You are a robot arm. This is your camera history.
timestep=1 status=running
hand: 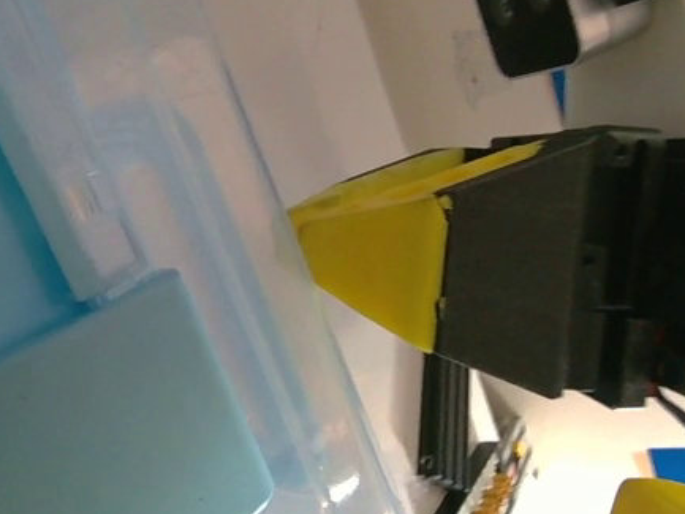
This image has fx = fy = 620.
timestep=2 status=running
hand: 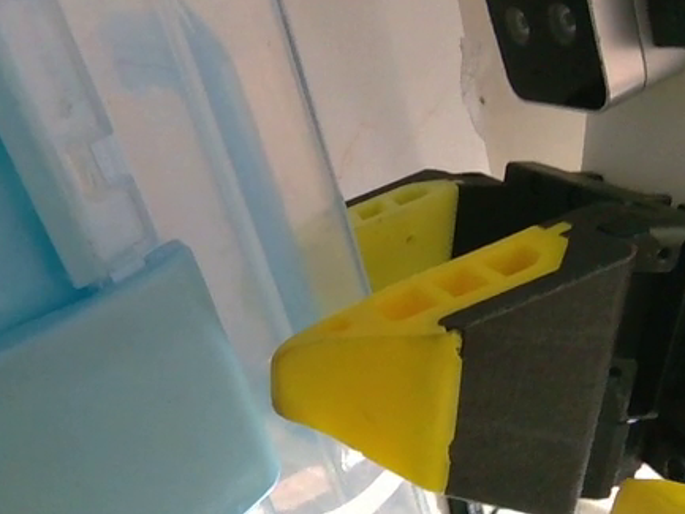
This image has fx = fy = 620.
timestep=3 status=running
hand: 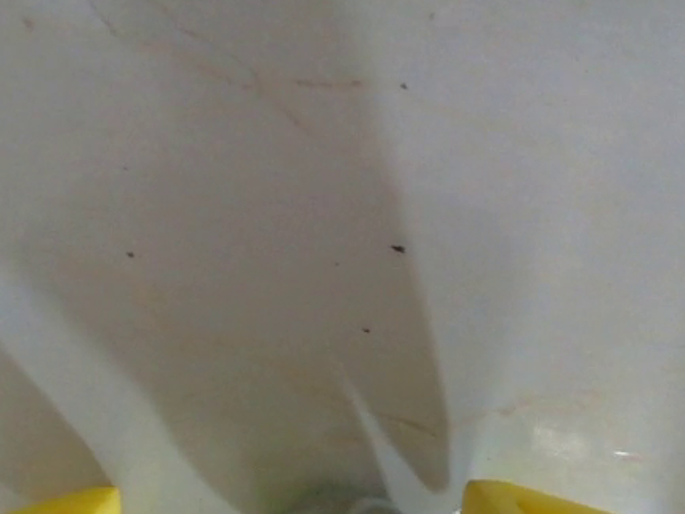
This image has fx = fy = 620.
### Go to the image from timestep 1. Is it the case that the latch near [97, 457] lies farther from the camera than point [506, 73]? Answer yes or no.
no

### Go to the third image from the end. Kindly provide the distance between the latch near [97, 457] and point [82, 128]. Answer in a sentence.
It's about 5.5 cm.

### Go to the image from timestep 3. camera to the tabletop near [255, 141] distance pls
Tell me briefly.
7.0 cm from the camera.

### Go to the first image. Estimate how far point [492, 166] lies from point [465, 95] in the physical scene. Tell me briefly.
Around 52.5 cm.

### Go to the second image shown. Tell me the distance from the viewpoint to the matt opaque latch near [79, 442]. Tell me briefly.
9.4 cm or so.

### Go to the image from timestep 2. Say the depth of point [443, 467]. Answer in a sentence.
That's 12.4 cm.

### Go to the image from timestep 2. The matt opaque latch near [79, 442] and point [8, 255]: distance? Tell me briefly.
Looks like 3.2 cm.

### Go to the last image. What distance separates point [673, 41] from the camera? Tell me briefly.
7.2 cm or so.

